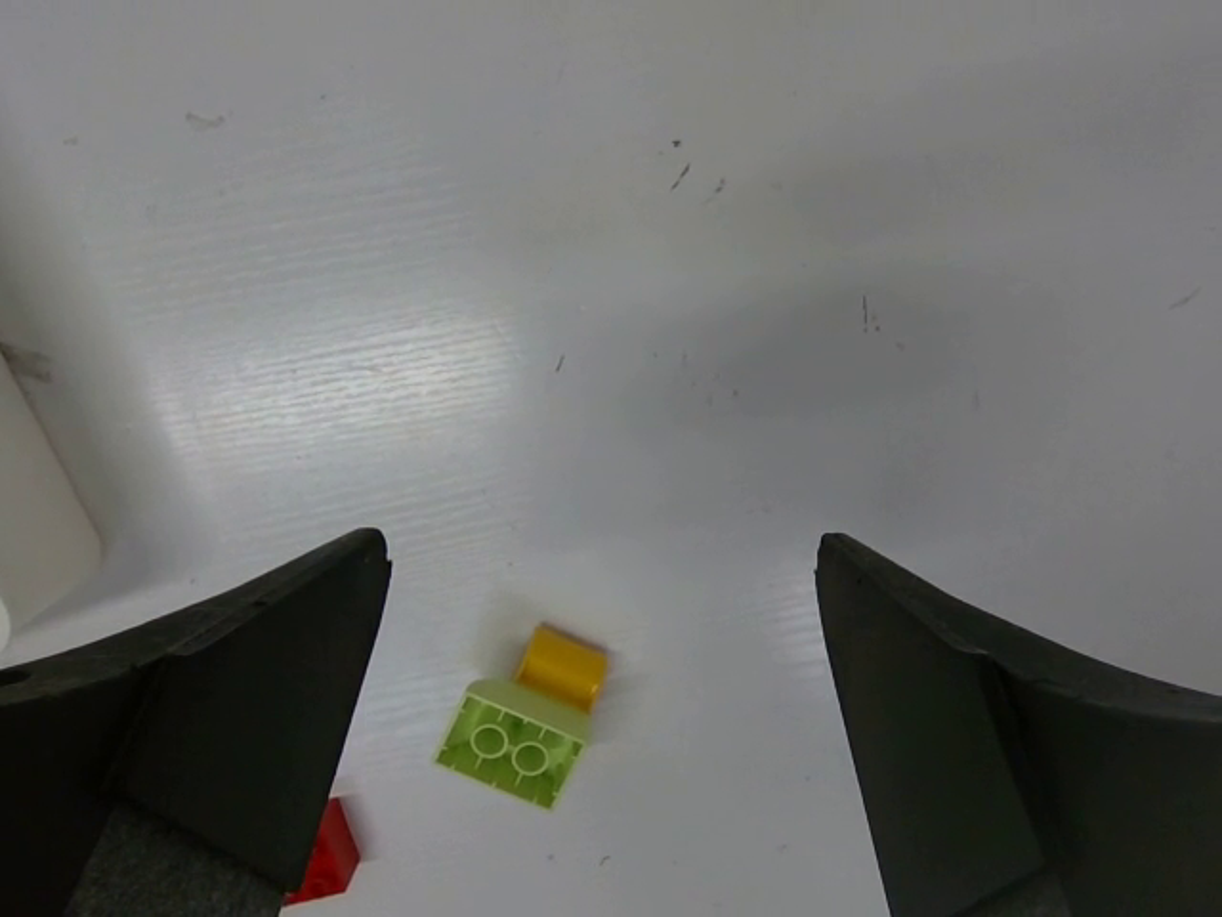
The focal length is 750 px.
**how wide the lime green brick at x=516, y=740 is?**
4.6 centimeters, roughly.

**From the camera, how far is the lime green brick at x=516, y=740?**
Depth: 26.8 centimeters.

